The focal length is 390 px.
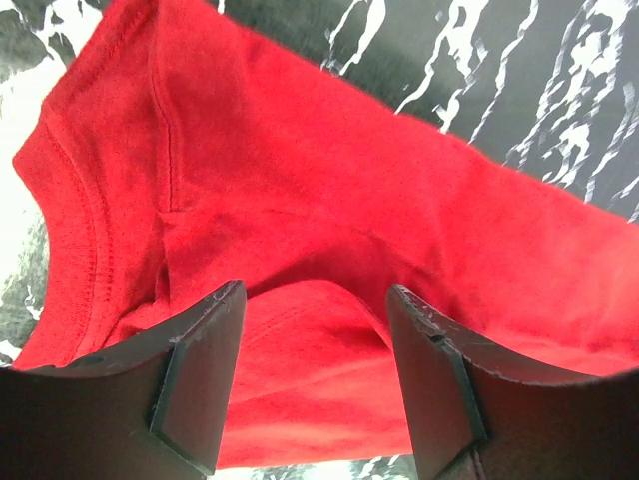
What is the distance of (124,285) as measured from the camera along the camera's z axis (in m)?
0.18

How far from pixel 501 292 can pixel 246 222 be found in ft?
0.65

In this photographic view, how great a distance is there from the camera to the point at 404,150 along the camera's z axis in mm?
206

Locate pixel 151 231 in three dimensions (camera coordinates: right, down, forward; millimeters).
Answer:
(-78, -6, 177)

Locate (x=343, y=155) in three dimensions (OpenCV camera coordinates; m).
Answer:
(0.011, -0.044, 0.193)

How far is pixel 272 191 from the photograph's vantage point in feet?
0.62

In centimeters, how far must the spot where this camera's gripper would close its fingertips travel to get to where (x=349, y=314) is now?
8.3

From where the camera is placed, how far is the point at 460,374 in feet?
0.25

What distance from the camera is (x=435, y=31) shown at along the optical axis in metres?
0.20

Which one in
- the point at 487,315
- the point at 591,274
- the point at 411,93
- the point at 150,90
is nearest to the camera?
the point at 150,90

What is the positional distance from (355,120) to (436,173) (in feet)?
0.20

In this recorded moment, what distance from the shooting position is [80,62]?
14.7 centimetres

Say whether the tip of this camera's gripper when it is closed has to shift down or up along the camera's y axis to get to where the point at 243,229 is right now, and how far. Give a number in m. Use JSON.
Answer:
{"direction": "up", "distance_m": 0.026}

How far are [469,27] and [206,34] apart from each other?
14.6cm

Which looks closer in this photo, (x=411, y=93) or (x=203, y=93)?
(x=203, y=93)

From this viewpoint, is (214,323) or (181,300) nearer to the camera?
(214,323)

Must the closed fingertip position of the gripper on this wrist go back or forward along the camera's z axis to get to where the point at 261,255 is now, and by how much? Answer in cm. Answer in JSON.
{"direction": "forward", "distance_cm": 4.7}

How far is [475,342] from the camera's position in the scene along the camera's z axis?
0.09m

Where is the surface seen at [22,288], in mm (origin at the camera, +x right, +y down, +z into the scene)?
(-131, 20, 169)

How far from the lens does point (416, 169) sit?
0.21 meters

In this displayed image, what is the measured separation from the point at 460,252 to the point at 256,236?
0.447 feet

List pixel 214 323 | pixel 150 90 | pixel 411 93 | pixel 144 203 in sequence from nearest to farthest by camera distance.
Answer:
pixel 214 323 → pixel 150 90 → pixel 144 203 → pixel 411 93

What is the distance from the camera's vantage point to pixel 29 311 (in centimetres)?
17.3

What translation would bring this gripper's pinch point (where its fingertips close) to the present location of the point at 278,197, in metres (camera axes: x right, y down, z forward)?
(-0.019, -0.042, 0.042)

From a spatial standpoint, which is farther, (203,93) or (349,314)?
(349,314)

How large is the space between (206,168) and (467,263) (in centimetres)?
17.9

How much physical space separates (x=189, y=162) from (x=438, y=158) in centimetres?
13.5
